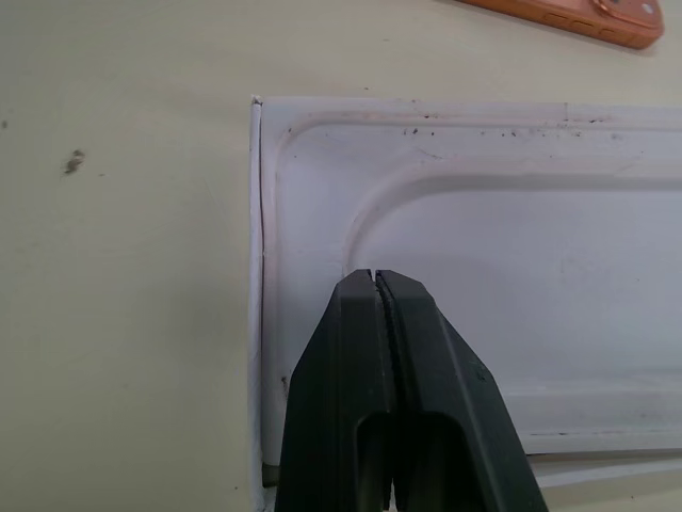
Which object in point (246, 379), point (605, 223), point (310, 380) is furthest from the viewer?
point (605, 223)

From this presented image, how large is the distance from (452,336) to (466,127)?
0.258 ft

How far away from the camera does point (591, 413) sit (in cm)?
9.6

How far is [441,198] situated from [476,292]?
29mm

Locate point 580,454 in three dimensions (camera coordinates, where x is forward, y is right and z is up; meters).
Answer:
(0.092, 0.054, -0.044)

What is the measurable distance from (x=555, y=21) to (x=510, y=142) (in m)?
0.106

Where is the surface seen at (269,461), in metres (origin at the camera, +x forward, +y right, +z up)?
(0.089, -0.014, -0.044)

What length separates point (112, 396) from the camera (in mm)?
95

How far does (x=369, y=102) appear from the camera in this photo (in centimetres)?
12.9

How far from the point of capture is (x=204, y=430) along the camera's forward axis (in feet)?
0.294

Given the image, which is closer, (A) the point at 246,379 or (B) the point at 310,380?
(B) the point at 310,380

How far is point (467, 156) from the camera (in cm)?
12.3

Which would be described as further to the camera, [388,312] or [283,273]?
[283,273]

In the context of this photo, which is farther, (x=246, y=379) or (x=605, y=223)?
(x=605, y=223)

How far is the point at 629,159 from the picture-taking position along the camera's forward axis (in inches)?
5.17

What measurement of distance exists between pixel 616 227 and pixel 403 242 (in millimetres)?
66

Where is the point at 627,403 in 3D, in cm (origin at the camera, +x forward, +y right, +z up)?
(9.9, 6.9, -3.5)

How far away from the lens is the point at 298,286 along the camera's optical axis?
10.1 cm

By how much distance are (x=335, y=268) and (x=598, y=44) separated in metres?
0.178

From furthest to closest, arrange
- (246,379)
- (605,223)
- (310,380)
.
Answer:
(605,223)
(246,379)
(310,380)

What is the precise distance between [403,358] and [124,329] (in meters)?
0.072

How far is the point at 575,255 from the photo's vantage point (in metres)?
0.119

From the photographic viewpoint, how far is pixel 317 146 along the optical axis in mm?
112
